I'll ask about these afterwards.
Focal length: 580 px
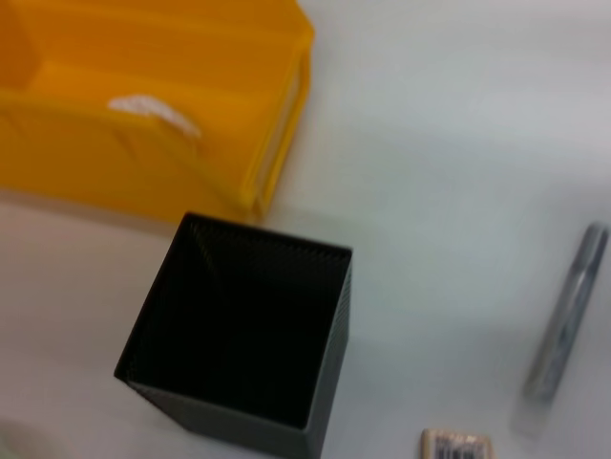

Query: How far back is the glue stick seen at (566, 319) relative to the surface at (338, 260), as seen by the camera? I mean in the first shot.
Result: 0.083 metres farther.
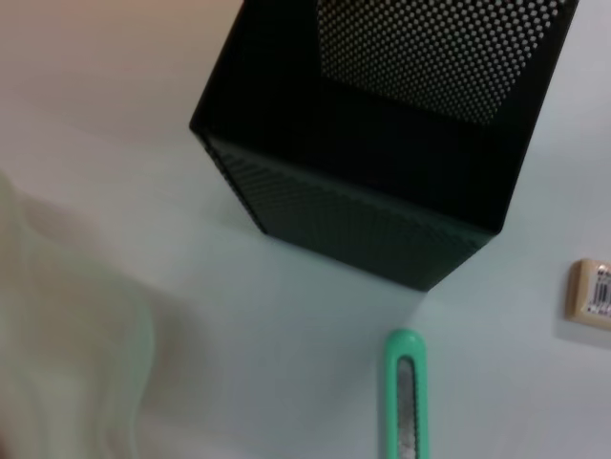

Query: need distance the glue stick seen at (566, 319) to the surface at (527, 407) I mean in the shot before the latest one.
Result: It comes to 0.055 metres.
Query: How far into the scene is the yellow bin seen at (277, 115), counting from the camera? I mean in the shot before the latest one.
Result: 0.331 metres from the camera.
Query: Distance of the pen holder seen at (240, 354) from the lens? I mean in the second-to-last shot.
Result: 0.323 metres, roughly.
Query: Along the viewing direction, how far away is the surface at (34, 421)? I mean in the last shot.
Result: Close to 0.228 metres.
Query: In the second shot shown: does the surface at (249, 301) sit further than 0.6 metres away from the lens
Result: No
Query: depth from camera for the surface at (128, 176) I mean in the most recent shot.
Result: The depth is 0.251 metres.
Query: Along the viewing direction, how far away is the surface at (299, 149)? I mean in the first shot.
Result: The camera is 0.396 metres from the surface at (299, 149).
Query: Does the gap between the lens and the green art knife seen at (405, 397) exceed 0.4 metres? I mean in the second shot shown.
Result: No
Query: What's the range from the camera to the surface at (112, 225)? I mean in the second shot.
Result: About 0.246 metres.
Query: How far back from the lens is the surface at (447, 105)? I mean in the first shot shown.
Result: Roughly 0.407 metres.
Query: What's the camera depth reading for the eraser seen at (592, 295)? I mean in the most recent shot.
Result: Its depth is about 0.215 metres.
